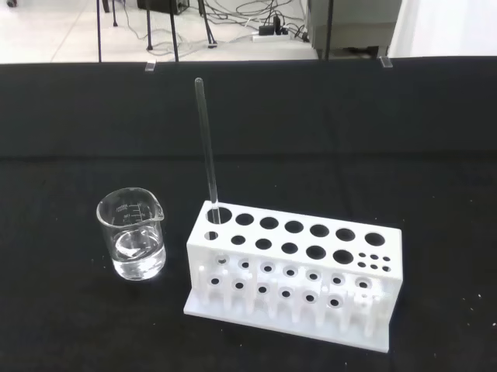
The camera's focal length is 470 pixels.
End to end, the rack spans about 22.6 cm.
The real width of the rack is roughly 13.2 cm.
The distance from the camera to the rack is 50.0 cm.
